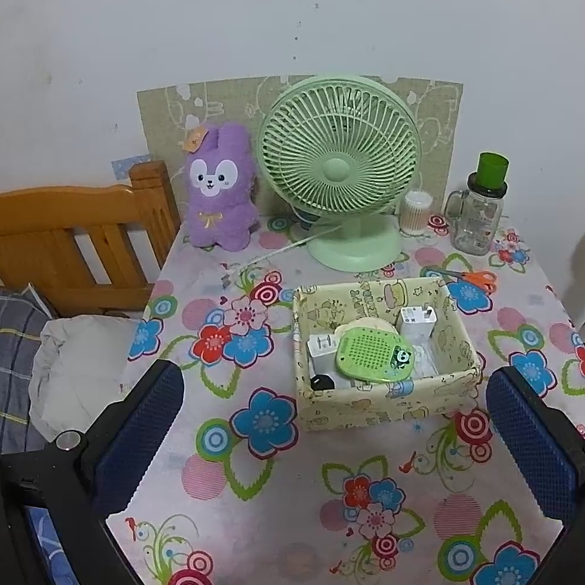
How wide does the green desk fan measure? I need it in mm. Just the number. 212
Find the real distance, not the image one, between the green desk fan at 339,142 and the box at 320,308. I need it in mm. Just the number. 211
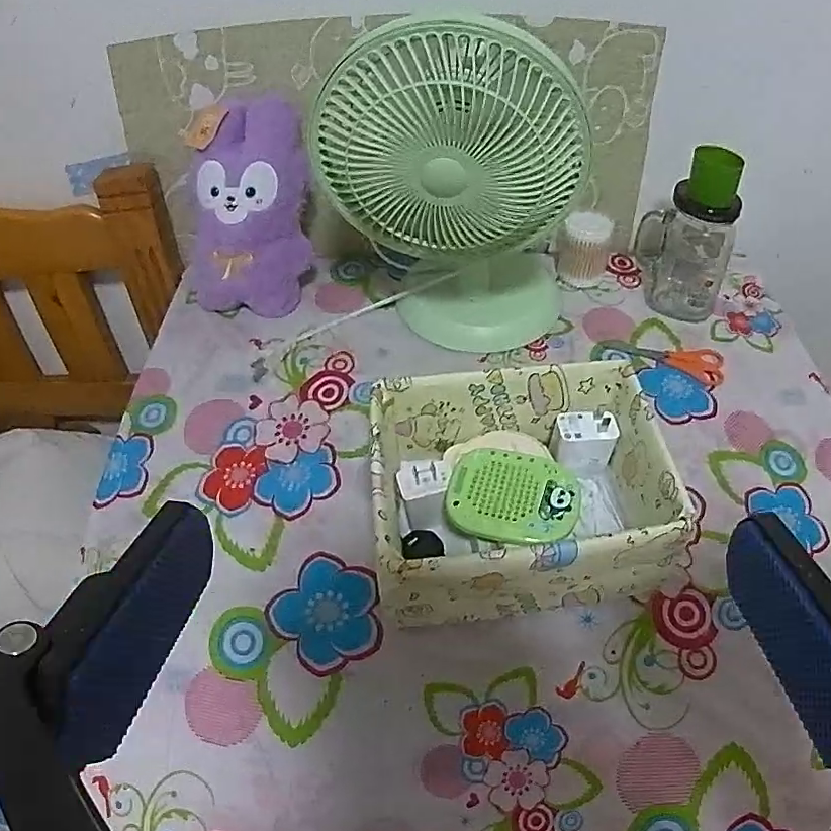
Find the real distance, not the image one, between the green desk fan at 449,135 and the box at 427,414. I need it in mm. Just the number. 204
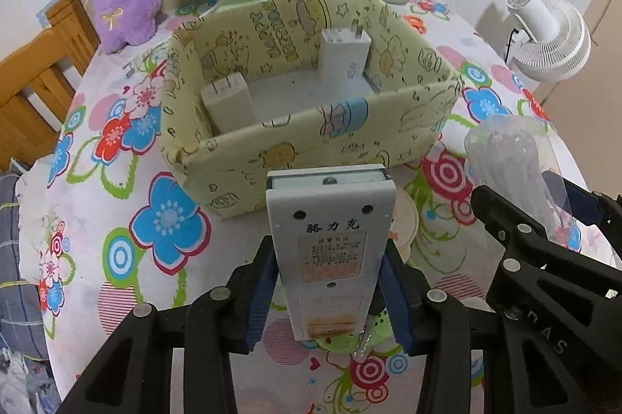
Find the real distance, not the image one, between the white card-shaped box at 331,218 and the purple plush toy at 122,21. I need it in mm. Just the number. 462
